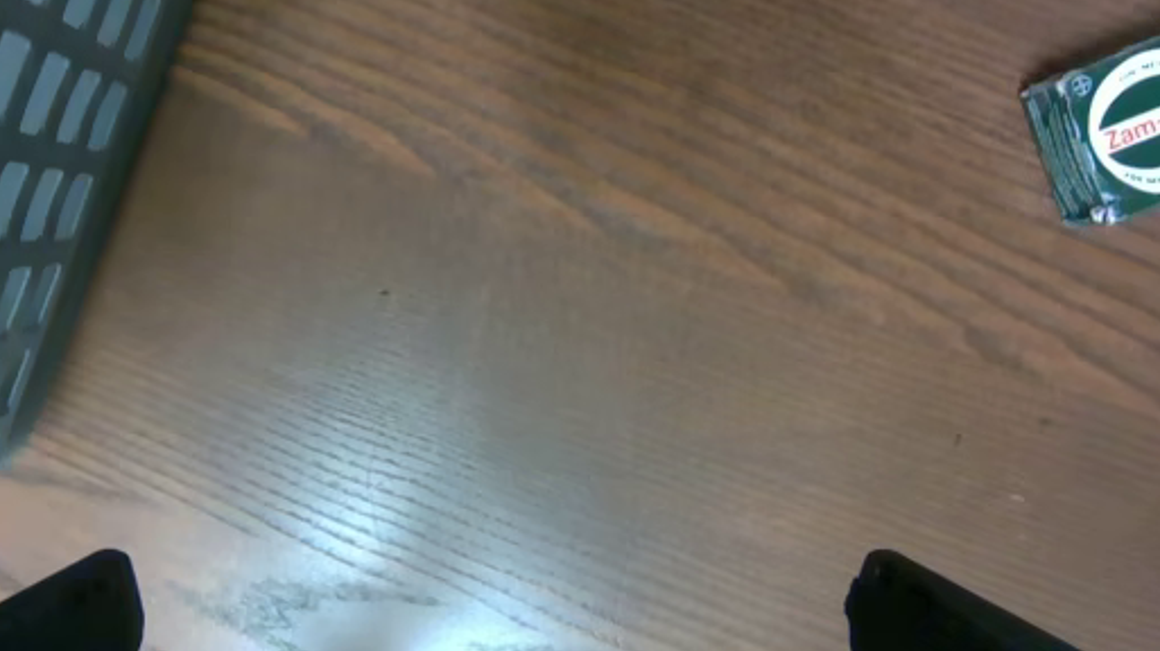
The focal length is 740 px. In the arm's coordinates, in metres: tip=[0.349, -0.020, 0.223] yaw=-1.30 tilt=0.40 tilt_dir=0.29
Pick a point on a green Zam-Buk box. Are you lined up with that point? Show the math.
Green Zam-Buk box: at (1118, 111)
Where the gripper would land: (489, 381)
Gap right in the picture ≈ 0.246 m
Gap up in the picture ≈ 0.113 m
Picture right, in the arm's axes = (cos(yaw), sin(yaw)) = (cos(-1.30), sin(-1.30)) = (0.267, -0.964)
Picture up, in the arm's axes = (-sin(yaw), cos(yaw)) = (0.964, 0.267)
Move = gap right · picture right + gap up · picture up = 0.246 · (0.267, -0.964) + 0.113 · (0.964, 0.267) = (0.175, -0.207) m
Goal = tip + move = (0.349, -0.020) + (0.175, -0.207) = (0.524, -0.227) m
Length of the move = √(0.175² + (-0.207)²) = 0.271 m
Lined up (within 0.02 m)? 0.271 ≥ 0.02, so no
